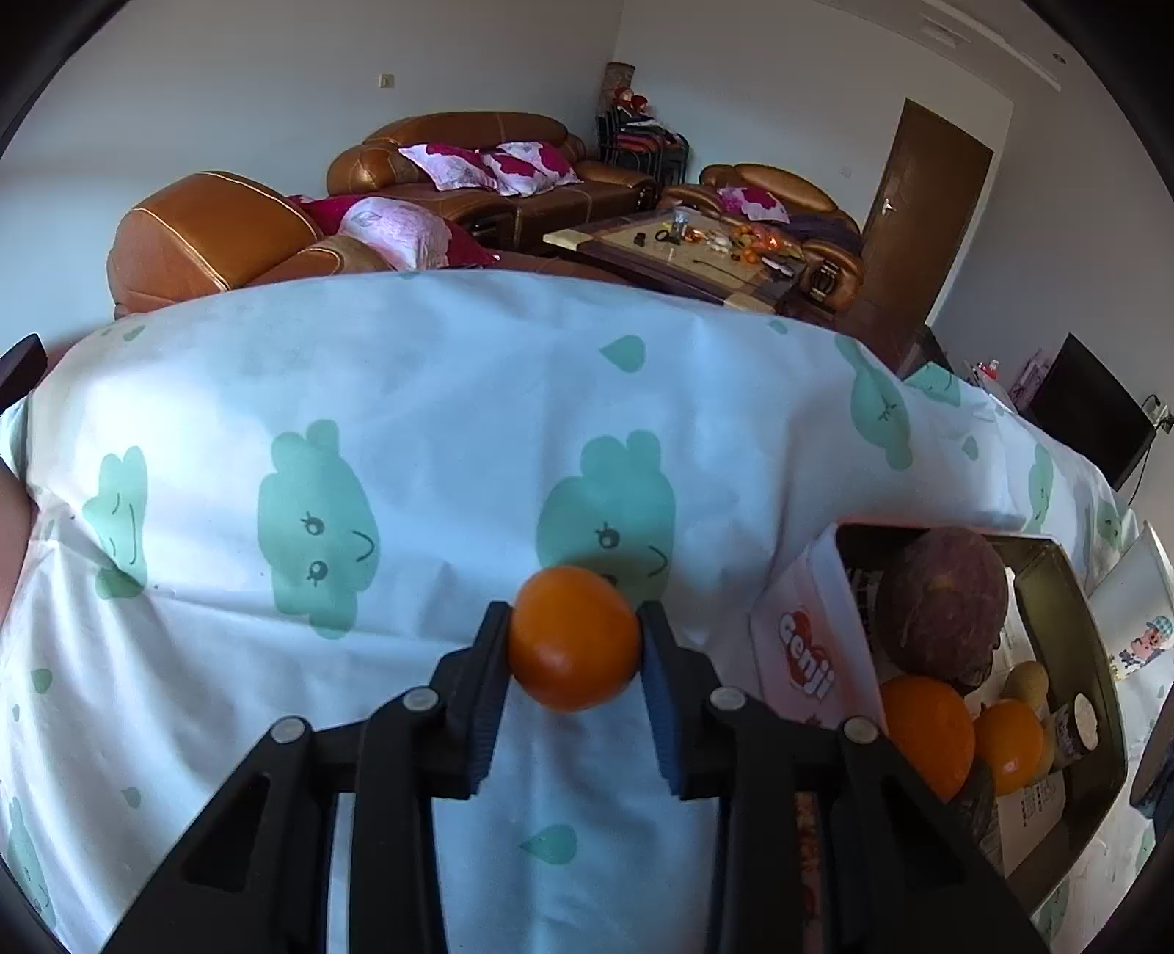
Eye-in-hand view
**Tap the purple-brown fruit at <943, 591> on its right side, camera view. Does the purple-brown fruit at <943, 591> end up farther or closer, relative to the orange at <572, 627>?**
closer

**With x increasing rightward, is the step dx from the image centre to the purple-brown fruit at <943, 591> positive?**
yes

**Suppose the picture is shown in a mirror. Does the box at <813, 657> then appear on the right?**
no

